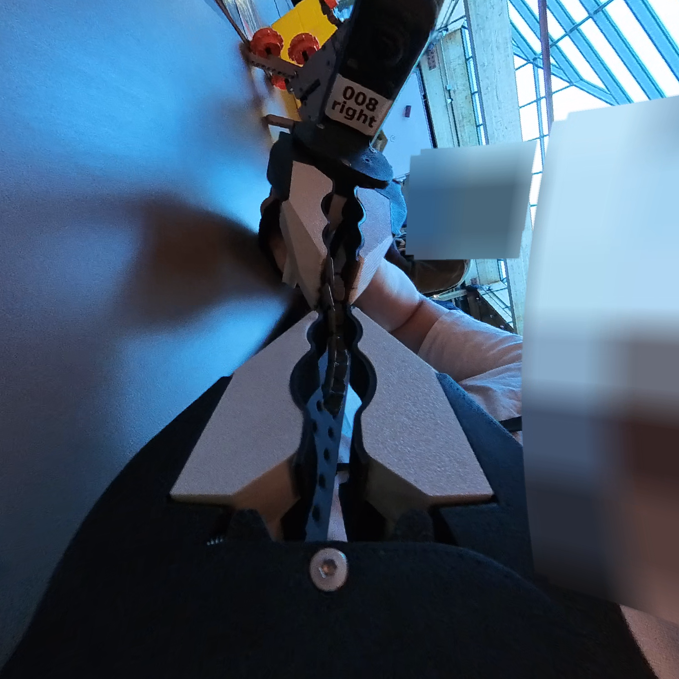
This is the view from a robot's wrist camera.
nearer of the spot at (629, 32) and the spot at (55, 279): the spot at (55, 279)
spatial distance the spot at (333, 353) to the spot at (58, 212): 10.5 cm
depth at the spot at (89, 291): 10.9 cm
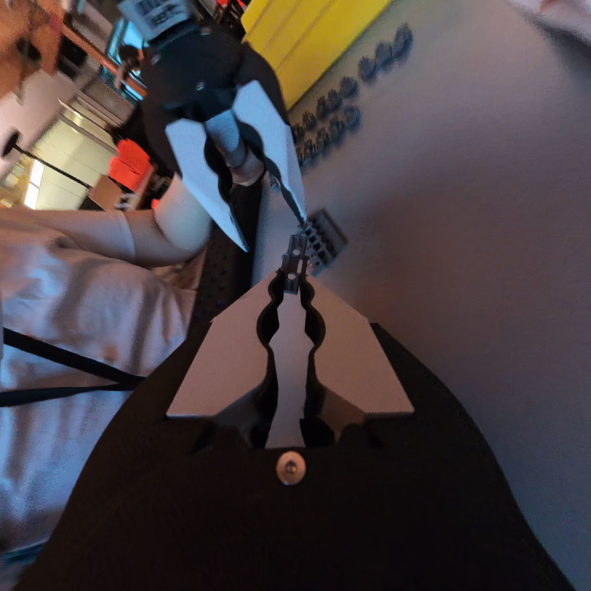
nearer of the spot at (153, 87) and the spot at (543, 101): the spot at (543, 101)
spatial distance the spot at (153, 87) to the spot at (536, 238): 25.0 cm
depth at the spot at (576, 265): 10.4 cm
